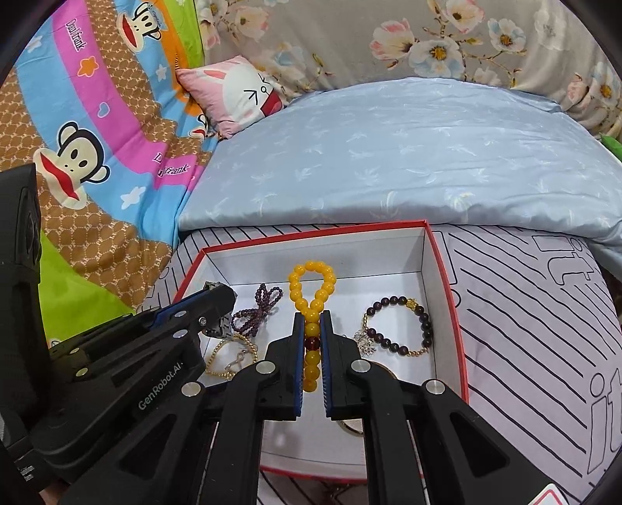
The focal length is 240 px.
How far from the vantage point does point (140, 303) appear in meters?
0.359

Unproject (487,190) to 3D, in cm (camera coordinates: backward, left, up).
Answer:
(-22.7, -21.4, 8.7)

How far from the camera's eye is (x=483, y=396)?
12.7cm

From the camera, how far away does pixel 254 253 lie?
0.773 feet

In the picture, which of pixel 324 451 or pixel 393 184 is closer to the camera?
pixel 324 451

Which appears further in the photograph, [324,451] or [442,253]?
[442,253]

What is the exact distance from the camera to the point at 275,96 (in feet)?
2.672

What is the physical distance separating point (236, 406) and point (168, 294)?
0.310 m

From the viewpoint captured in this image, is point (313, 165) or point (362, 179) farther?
point (313, 165)

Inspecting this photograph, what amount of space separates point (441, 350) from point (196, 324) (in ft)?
0.524

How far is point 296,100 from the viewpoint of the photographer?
2.732 feet

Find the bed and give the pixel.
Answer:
(525, 311)

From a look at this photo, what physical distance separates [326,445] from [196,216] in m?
0.378

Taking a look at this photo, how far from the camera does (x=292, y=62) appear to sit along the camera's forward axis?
2.396 ft

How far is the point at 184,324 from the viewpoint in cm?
10.0

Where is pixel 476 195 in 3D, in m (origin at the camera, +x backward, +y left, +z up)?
(-0.225, -0.191, 0.077)

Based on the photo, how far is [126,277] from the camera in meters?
0.354

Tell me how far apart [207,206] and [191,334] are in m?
0.341
